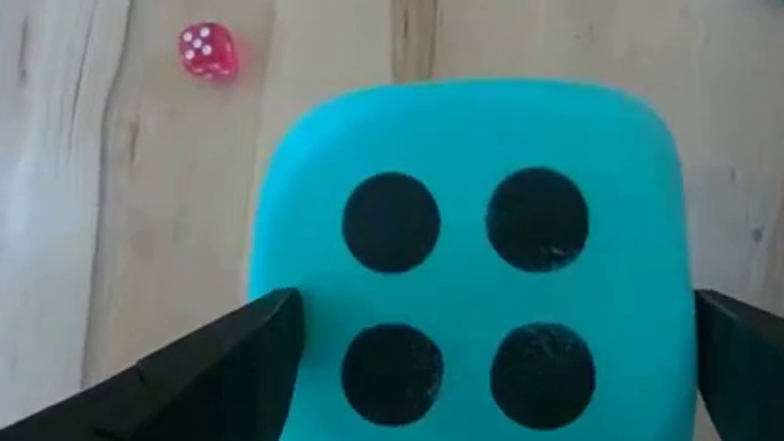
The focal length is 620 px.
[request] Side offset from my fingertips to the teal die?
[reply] left 0.005 metres
